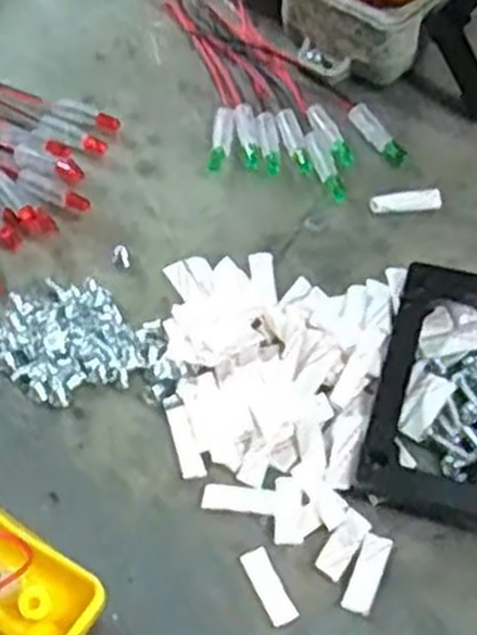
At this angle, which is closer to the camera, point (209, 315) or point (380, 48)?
point (209, 315)

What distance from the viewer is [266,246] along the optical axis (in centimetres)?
29.6

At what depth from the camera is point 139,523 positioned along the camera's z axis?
0.247 m

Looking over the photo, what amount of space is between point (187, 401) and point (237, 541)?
0.043 metres

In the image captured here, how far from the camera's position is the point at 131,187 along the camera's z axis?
31.3 cm

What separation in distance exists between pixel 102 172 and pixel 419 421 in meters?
0.136

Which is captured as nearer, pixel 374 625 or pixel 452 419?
pixel 374 625

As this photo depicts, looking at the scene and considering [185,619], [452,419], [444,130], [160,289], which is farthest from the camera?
[444,130]

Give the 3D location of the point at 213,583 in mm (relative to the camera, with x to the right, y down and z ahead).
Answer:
(-6, 69, 238)

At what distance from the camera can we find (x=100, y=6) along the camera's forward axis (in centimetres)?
36.4

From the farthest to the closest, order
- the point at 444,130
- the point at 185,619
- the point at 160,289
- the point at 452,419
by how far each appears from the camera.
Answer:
the point at 444,130 → the point at 160,289 → the point at 452,419 → the point at 185,619

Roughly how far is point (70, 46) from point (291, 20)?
0.085 metres

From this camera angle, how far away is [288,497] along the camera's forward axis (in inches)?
9.83

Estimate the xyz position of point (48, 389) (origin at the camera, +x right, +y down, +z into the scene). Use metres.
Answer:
(-0.056, 0.021, 0.266)

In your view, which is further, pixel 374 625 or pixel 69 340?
pixel 69 340

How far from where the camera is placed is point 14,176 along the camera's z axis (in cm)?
30.2

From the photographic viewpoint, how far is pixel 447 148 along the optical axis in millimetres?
323

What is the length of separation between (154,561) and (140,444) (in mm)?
34

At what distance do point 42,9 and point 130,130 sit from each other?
0.082 m

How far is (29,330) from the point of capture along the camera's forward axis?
0.276 meters

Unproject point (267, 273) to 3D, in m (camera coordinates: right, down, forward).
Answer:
(0.009, -0.014, 0.290)

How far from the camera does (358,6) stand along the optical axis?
1.037 feet
